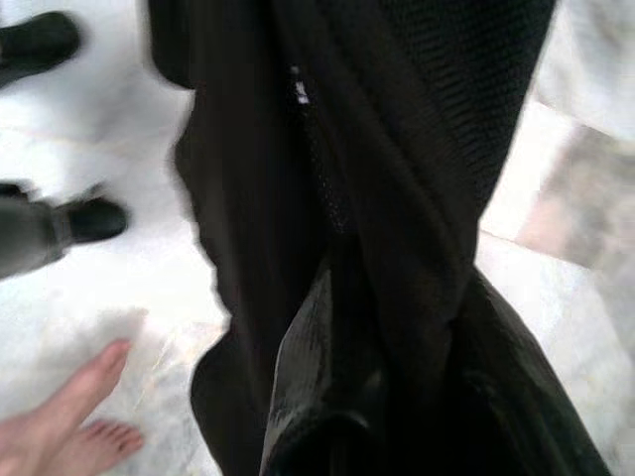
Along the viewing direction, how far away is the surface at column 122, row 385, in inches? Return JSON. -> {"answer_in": 28.0}
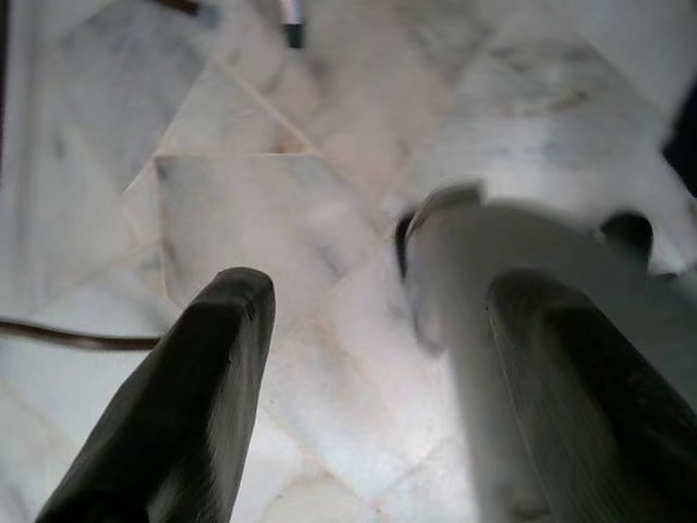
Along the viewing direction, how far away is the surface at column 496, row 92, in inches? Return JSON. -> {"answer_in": 22.7}
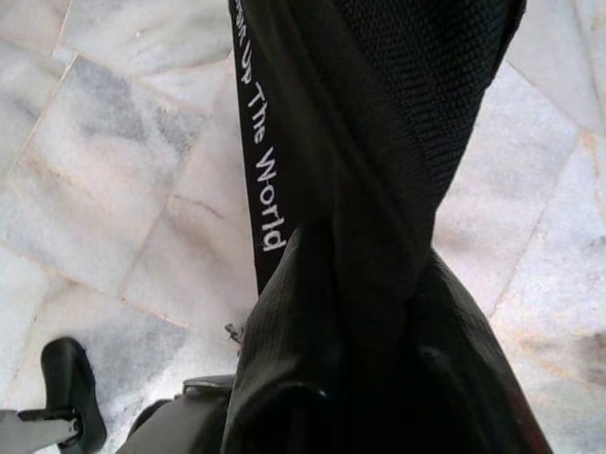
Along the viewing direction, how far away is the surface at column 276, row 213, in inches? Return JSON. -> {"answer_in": 5.6}
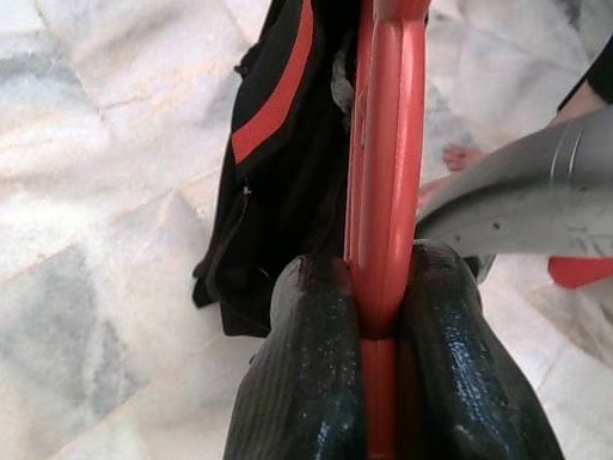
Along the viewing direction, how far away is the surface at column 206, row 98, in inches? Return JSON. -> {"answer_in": 36.6}
